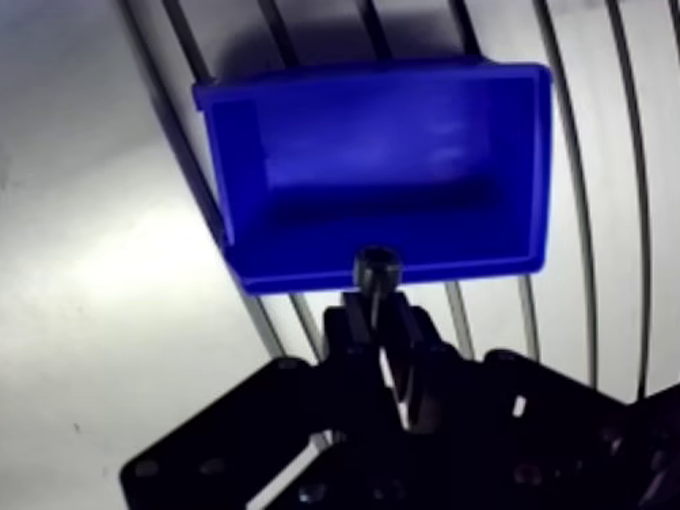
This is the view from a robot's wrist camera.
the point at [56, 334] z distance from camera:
0.340 m
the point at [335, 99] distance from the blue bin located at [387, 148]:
0.041 m
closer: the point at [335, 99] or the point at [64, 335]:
The point at [335, 99]
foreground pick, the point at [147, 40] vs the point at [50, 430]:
The point at [147, 40]
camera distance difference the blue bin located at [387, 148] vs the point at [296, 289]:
0.043 m
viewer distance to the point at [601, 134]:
0.295 m
